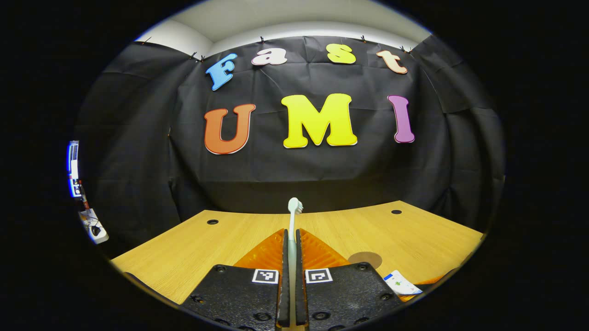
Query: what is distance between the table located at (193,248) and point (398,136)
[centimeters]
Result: approx 99.4 cm
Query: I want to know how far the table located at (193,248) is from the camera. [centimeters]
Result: Roughly 31.1 cm.
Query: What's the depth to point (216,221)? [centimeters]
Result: 53.0 cm from the camera.
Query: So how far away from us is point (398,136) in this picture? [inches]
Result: I'd say 23.0 in.
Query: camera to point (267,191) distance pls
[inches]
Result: Estimated at 24.9 in.
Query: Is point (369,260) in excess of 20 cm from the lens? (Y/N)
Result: Y
